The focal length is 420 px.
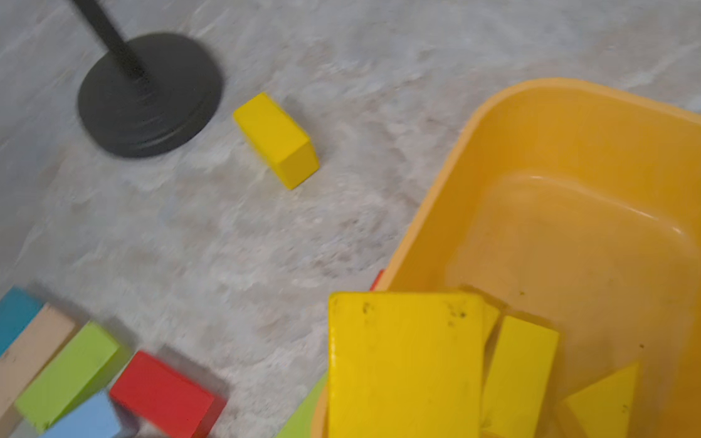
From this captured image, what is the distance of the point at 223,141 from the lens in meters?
0.363

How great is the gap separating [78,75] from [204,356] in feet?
0.975

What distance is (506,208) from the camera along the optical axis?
0.891 ft

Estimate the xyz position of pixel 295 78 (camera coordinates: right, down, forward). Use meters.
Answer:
(-0.043, -0.104, 0.384)

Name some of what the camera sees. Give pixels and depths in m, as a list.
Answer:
- wedge (604, 418): 0.174 m
- short block (519, 380): 0.202 m
- held yellow bar (400, 413): 0.076 m

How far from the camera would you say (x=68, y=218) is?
1.159ft

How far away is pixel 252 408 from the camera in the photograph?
0.247 metres

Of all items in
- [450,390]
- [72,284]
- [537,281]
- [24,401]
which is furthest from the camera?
[72,284]

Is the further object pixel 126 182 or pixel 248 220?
pixel 126 182

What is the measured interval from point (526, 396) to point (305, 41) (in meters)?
0.328

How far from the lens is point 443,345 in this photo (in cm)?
7.7

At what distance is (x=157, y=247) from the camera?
322mm

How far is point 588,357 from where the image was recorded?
0.214 metres

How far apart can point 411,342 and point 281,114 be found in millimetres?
265

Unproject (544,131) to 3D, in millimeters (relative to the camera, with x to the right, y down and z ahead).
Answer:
(117, -47, 253)

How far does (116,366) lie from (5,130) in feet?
0.842

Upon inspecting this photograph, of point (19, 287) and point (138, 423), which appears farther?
point (19, 287)

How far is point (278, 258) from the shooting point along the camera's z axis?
0.973 ft
